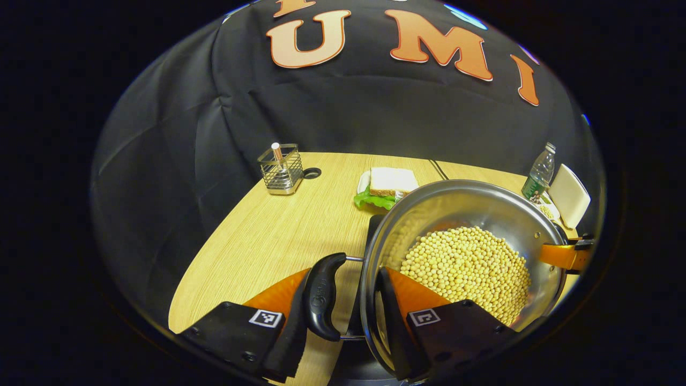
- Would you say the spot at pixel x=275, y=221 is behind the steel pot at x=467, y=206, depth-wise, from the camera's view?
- yes
